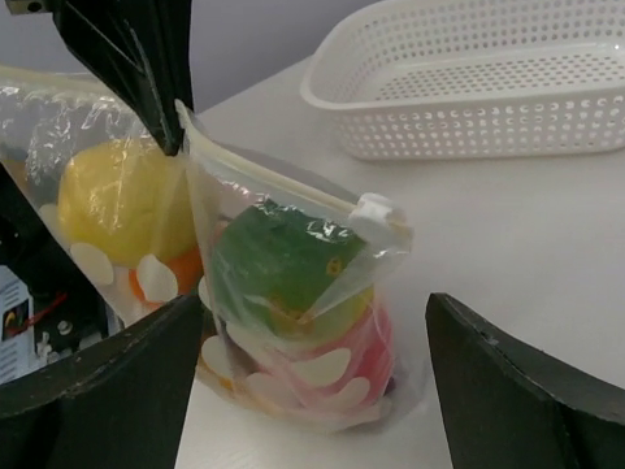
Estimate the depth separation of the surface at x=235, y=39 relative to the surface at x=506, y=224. About 37.1 centimeters further away.
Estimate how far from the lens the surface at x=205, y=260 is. The camera is 22.0 centimeters from the surface at x=205, y=260.
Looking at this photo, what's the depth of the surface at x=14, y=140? About 27.8 centimeters from the camera.
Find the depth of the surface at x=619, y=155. Its depth is about 43.9 centimeters.
